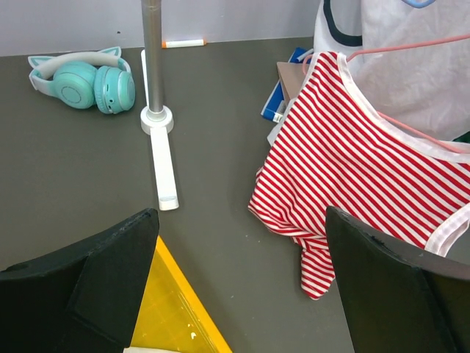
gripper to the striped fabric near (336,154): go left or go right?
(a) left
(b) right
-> (b) right
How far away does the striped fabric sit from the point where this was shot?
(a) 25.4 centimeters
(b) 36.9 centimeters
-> (b) 36.9 centimeters
